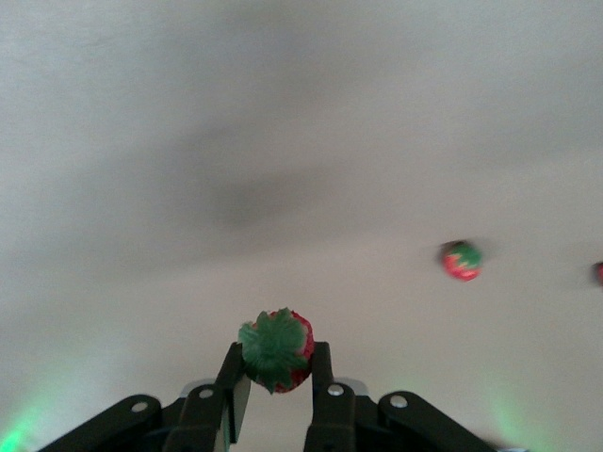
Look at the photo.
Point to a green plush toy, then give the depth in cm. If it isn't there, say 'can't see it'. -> can't see it
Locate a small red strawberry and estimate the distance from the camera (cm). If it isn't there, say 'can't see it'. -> (275, 351), 14.0 centimeters
